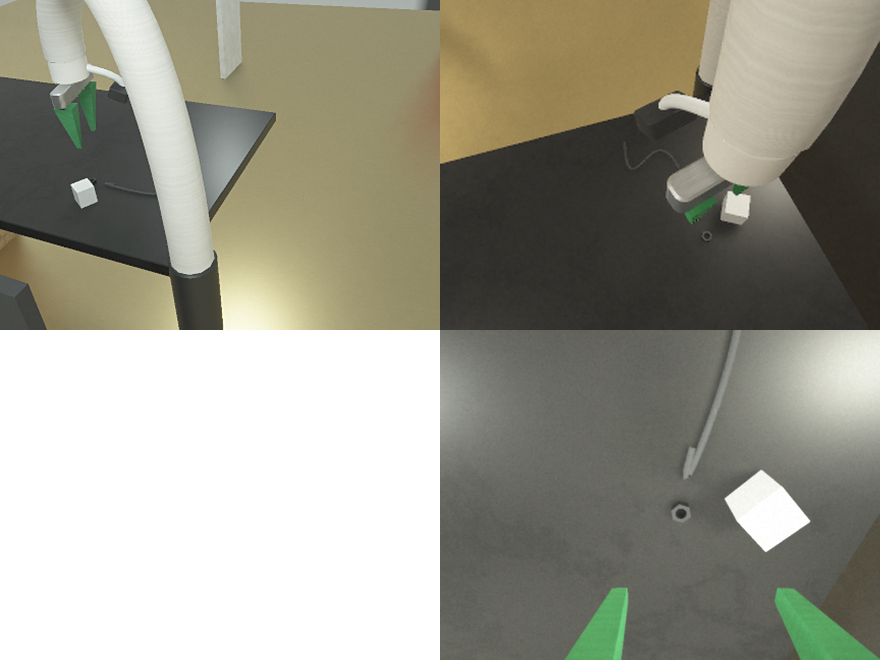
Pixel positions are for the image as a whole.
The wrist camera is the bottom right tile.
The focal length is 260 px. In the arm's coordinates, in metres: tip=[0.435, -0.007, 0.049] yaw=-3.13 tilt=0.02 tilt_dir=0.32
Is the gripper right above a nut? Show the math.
Nut: pixel (680, 516)
Spot straight below the gripper: (683, 495)
Error right in the picture ≈ -0.001 m
Error up in the picture ≈ -0.019 m
Picture right, in the arm's axes = (cos(yaw), sin(yaw)) = (cos(-3.13), sin(-3.13)) = (-1.000, -0.012)
Picture up, in the arm's axes = (-sin(yaw), cos(yaw)) = (0.012, -1.000)
Move = error right × picture right + error up × picture up = -0.001 × (-1.000, -0.012) + (-0.019) × (0.012, -1.000) = (0.001, 0.019) m
New position = tip + move = (0.435, -0.007) + (0.001, 0.019) = (0.436, 0.012) m
Distance to move = √(0.001² + 0.019²) = 0.019 m
Lined up (within 0.02 m)? 0.019 < 0.02, so yes
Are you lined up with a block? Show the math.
Block: pixel (765, 511)
Spot straight below the gripper: (683, 495)
Error right in the picture ≈ 0.058 m
Error up in the picture ≈ 0.006 m (measured in the arm's xy plane; from this camera angle, the point appears below the landing spot)
Picture right, in the arm's axes = (cos(yaw), sin(yaw)) = (cos(-3.13), sin(-3.13)) = (-1.000, -0.012)
Picture up, in the arm's axes = (-sin(yaw), cos(yaw)) = (0.012, -1.000)
Move = error right × picture right + error up × picture up = 0.058 × (-1.000, -0.012) + 0.006 × (0.012, -1.000) = (-0.058, -0.007) m
New position = tip + move = (0.435, -0.007) + (-0.058, -0.007) = (0.377, -0.014) m
Distance to move = √((-0.058)² + (-0.007)²) = 0.058 m
Lined up (within 0.02 m)? 0.058 ≥ 0.02, so no
